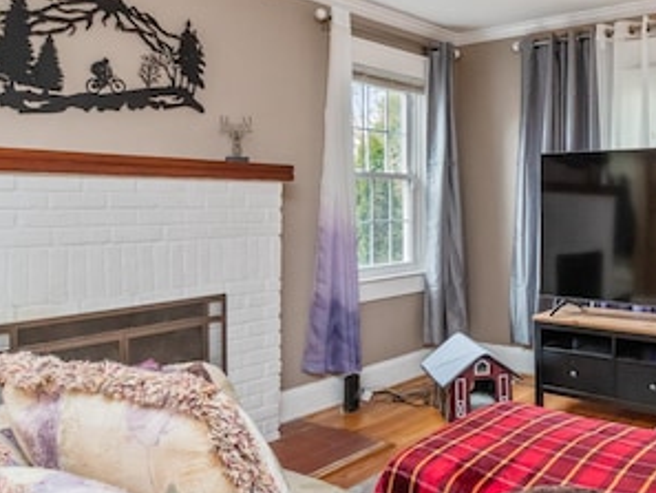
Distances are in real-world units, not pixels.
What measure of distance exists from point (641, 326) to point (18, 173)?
2855mm

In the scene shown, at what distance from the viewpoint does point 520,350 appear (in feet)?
14.2

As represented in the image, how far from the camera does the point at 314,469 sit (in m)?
3.00

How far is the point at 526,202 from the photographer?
163 inches

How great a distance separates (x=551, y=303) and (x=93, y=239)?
256cm

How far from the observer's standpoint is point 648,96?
354 centimetres

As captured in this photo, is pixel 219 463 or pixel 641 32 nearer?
pixel 219 463

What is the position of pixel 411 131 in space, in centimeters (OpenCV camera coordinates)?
(58, -78, 444)

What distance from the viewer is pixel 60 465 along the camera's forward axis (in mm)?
1114

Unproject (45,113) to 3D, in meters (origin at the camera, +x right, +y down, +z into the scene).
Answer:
(-1.07, -0.53, 2.89)

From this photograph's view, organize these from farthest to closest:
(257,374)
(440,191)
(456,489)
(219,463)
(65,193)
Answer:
(440,191) → (257,374) → (65,193) → (456,489) → (219,463)

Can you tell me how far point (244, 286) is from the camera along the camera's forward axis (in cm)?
339

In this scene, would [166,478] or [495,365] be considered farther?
[495,365]

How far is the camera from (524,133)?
4.10 m

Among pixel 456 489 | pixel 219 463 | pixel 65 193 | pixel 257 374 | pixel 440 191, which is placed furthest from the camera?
pixel 440 191

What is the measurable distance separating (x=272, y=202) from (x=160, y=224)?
0.59 meters

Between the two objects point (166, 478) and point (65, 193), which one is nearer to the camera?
point (166, 478)

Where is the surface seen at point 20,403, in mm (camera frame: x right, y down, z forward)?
(-462, 242, 1188)

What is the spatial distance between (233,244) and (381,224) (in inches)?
50.6

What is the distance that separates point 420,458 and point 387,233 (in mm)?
2452

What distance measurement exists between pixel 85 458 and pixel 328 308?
2743 millimetres

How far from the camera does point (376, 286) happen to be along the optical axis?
4.21 metres

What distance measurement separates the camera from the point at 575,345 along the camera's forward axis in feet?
11.5
